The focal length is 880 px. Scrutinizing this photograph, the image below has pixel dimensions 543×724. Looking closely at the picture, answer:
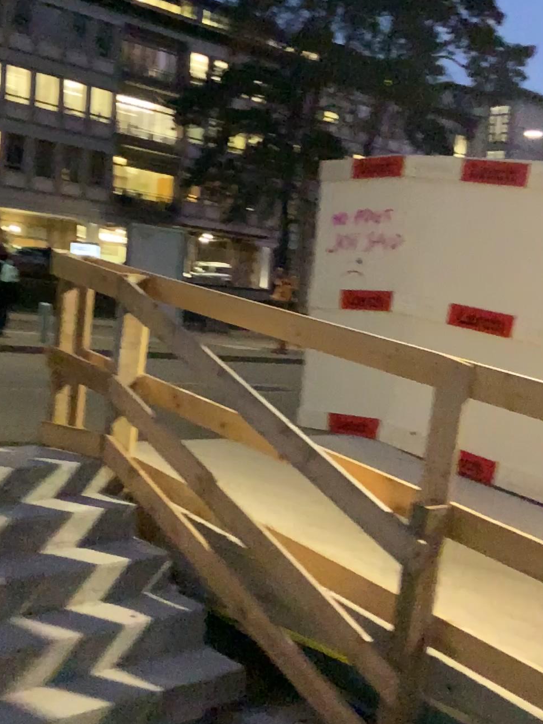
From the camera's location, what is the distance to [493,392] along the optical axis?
10.2ft

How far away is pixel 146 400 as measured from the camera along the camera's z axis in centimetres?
431

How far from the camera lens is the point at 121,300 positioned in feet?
14.2

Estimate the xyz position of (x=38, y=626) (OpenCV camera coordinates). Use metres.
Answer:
(-0.92, 1.05, 3.47)

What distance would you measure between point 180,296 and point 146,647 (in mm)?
1602

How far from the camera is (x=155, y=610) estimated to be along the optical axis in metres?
3.85

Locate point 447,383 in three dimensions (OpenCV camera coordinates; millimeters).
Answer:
(626, 79, 3168)

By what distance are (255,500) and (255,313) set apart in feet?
2.67

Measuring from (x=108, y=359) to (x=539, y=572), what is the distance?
2456mm

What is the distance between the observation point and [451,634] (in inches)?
130

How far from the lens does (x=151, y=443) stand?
4.27 meters

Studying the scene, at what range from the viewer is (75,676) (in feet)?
11.1

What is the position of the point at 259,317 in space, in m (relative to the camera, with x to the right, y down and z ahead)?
(-0.05, -0.19, 3.79)

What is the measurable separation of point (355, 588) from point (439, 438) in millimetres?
808

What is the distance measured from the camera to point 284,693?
3.74 meters

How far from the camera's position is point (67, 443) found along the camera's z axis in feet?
15.2
